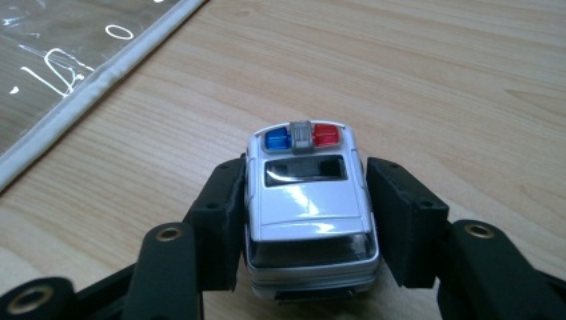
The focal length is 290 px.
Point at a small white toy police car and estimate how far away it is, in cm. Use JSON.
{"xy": [311, 236], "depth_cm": 7.1}
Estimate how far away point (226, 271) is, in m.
0.069
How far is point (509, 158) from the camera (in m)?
0.121
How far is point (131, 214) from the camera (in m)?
0.114
